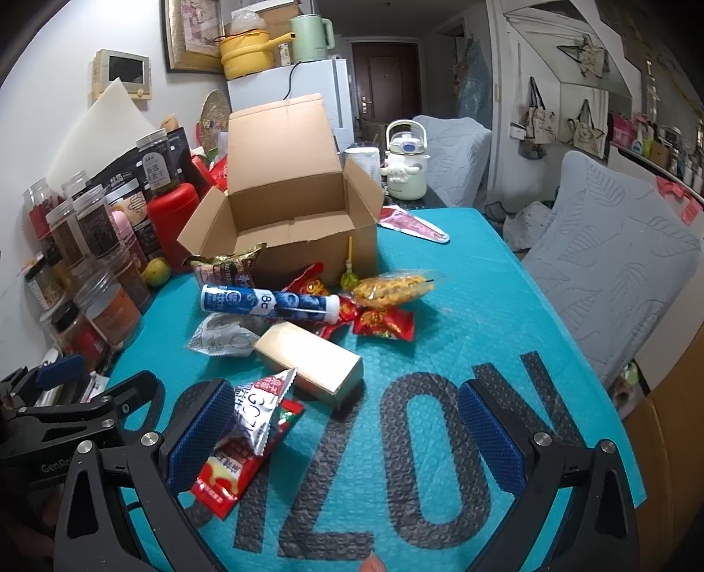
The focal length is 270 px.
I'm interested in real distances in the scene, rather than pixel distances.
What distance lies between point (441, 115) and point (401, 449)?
12.011 ft

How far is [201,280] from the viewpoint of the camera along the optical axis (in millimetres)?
277

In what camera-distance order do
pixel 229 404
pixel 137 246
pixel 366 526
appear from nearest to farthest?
pixel 229 404
pixel 366 526
pixel 137 246

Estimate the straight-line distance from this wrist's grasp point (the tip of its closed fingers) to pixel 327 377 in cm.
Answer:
10.0

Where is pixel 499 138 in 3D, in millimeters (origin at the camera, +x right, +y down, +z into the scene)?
(1095, -1158, 1461)

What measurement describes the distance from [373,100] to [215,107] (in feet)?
11.201

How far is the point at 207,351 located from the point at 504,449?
279mm

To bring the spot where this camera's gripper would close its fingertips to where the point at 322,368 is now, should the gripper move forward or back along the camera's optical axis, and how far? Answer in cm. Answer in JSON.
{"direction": "forward", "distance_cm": 10.1}

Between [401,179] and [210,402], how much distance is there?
58.4 centimetres

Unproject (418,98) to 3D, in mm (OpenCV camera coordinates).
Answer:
(1023, -2860, 2958)

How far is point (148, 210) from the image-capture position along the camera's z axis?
0.360m

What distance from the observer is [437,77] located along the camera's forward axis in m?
2.403

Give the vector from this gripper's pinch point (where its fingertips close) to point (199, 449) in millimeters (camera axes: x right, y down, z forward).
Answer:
(-52, 15, -55)

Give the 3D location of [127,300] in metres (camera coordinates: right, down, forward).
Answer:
(-0.339, 0.000, 0.319)

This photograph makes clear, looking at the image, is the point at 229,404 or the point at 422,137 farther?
the point at 422,137

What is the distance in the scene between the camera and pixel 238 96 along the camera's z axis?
2.749ft

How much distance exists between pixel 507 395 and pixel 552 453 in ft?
0.654

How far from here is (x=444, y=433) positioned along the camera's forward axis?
206mm

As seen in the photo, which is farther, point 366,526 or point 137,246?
point 137,246

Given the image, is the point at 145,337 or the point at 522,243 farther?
the point at 522,243

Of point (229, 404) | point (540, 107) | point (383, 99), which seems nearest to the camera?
point (229, 404)

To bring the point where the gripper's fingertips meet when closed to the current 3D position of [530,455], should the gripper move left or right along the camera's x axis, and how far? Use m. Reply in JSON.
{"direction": "right", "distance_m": 0.053}

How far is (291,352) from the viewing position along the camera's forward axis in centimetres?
24.6

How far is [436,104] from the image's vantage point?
2.676 metres

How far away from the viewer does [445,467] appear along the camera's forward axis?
18.2cm

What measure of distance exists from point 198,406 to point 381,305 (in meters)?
0.220

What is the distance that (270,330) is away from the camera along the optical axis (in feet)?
0.874
